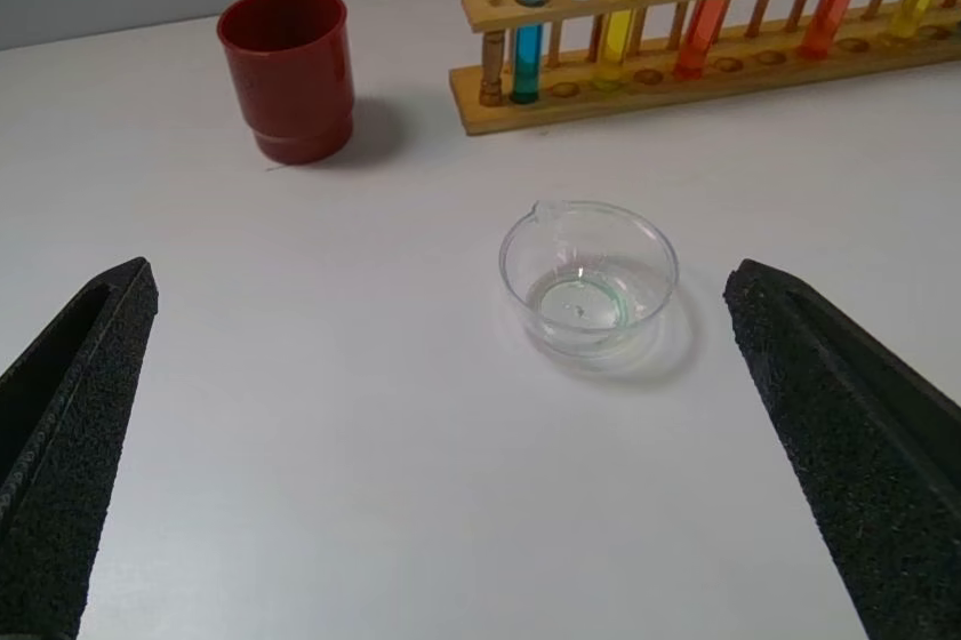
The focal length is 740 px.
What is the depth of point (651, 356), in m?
0.384
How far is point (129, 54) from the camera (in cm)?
60.7
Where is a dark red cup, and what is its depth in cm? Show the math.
Pixel: (289, 71)
Edges: (235, 92), (349, 56)
Span in the image = sqrt((349 - 235)**2 + (92 - 56)**2) = 120 px
Real span ~ 7.6 cm
Distance = focal length * real span / span in the image = 740 * 7.6 / 120 = 46.9 cm
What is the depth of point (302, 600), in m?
0.322
